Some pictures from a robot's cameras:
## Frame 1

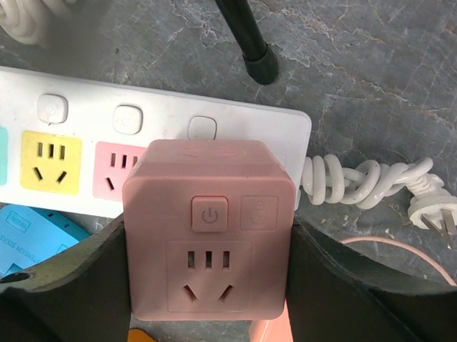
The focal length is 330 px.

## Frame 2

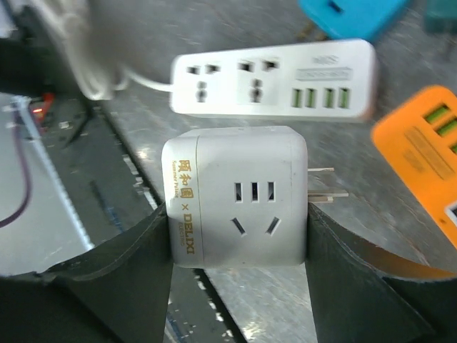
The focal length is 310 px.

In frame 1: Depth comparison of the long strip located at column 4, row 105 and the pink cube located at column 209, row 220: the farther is the long strip.
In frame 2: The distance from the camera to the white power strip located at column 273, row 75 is 0.218 meters.
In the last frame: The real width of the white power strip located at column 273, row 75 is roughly 0.050 meters.
